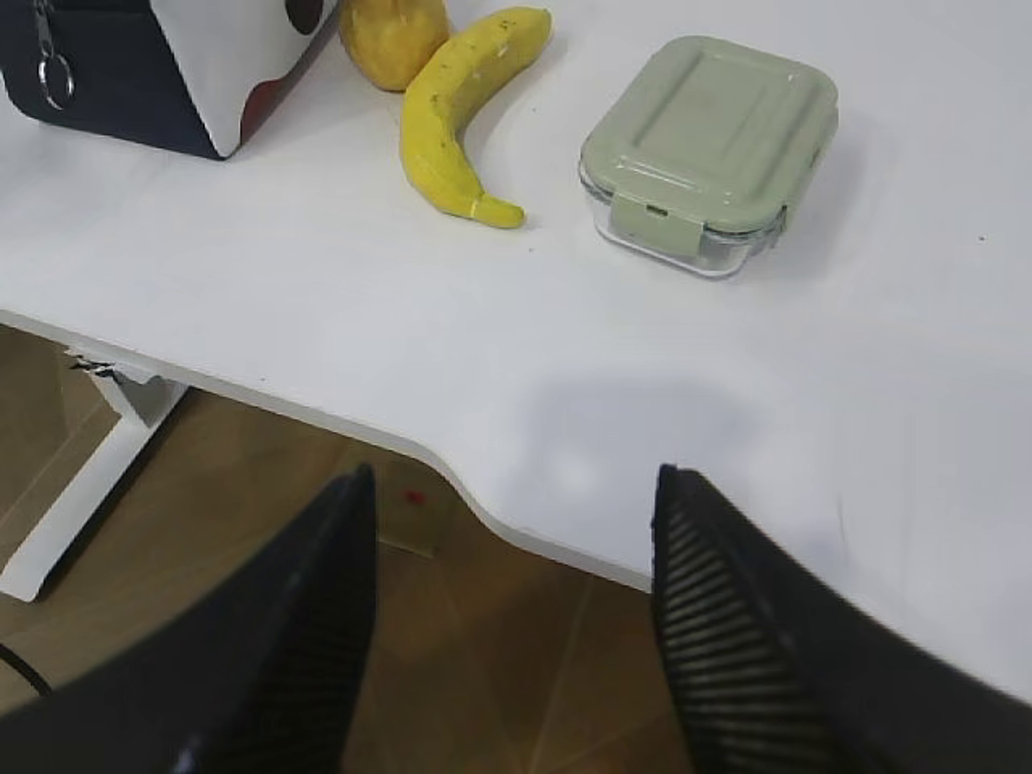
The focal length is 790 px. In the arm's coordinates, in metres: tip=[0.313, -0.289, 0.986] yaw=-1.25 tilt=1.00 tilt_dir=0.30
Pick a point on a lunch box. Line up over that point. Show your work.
Lunch box: pixel (711, 149)
Where the gripper would land: (485, 726)
Offset right in the image ~ 0.108 m
Offset up in the image ~ 0.248 m
Image right, in the arm's axes = (cos(yaw), sin(yaw)) = (cos(-1.25), sin(-1.25)) = (0.315, -0.949)
Image up, in the arm's axes = (-sin(yaw), cos(yaw)) = (0.949, 0.315)
Move = offset right * image right + offset up * image up = 0.108 * (0.315, -0.949) + 0.248 * (0.949, 0.315) = (0.269, -0.024) m
New position = tip + move = (0.313, -0.289) + (0.269, -0.024) = (0.582, -0.313) m
Length of the move = sqrt(0.269**2 + (-0.024)**2) = 0.270 m
Lined up already (within 0.02 m)? 0.270 >= 0.02, so no
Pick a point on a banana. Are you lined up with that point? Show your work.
Banana: pixel (460, 108)
Where the gripper would land: (485, 726)
Offset right in the image ~ -0.016 m
Offset up in the image ~ 0.326 m
Image right, in the arm's axes = (cos(yaw), sin(yaw)) = (cos(-1.25), sin(-1.25)) = (0.315, -0.949)
Image up, in the arm's axes = (-sin(yaw), cos(yaw)) = (0.949, 0.315)
Move = offset right * image right + offset up * image up = -0.016 * (0.315, -0.949) + 0.326 * (0.949, 0.315) = (0.304, 0.118) m
New position = tip + move = (0.313, -0.289) + (0.304, 0.118) = (0.617, -0.171) m
Length of the move = sqrt(0.304**2 + 0.118**2) = 0.326 m
Lined up (within 0.02 m)? 0.326 >= 0.02, so no
